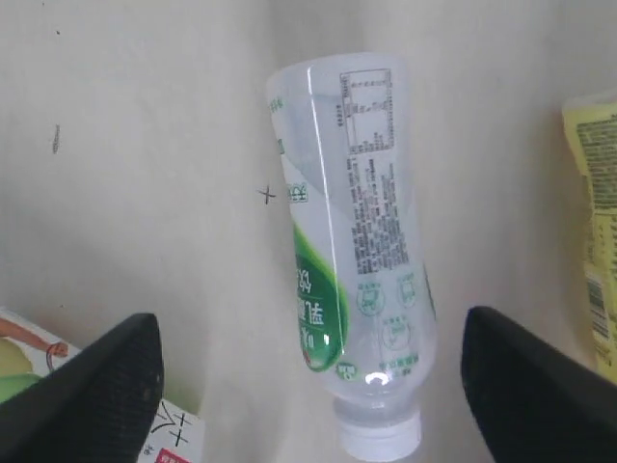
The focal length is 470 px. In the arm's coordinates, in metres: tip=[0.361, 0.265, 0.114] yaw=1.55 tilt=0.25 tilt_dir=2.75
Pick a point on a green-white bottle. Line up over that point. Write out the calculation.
Green-white bottle: pixel (353, 242)
Spot straight below the gripper: (282, 242)
Offset right in the image ≈ 0.024 m
Offset up in the image ≈ 0.014 m
Image right, in the arm's axes = (cos(yaw), sin(yaw)) = (cos(1.55), sin(1.55)) = (0.021, 1.000)
Image up, in the arm's axes = (-sin(yaw), cos(yaw)) = (-1.000, 0.021)
Move = offset right × image right + offset up × image up = 0.024 × (0.021, 1.000) + 0.014 × (-1.000, 0.021) = (-0.013, 0.024) m
Goal = tip + move = (0.361, 0.265) + (-0.013, 0.024) = (0.348, 0.289) m
Length of the move = √((-0.013)² + 0.024²) = 0.027 m
Lined up before the move (within 0.02 m)? 0.027 ≥ 0.02, so no
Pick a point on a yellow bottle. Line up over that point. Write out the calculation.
Yellow bottle: pixel (600, 269)
Spot straight below the gripper: (282, 242)
Offset right in the image ≈ 0.161 m
Offset up in the image ≈ -0.008 m
Image right, in the arm's axes = (cos(yaw), sin(yaw)) = (cos(1.55), sin(1.55)) = (0.021, 1.000)
Image up, in the arm's axes = (-sin(yaw), cos(yaw)) = (-1.000, 0.021)
Move = offset right × image right + offset up × image up = 0.161 × (0.021, 1.000) + (-0.008) × (-1.000, 0.021) = (0.011, 0.161) m
Goal = tip + move = (0.361, 0.265) + (0.011, 0.161) = (0.372, 0.426) m
Length of the move = √(0.011² + 0.161²) = 0.161 m
Lined up before the move (within 0.02 m)? 0.161 ≥ 0.02, so no
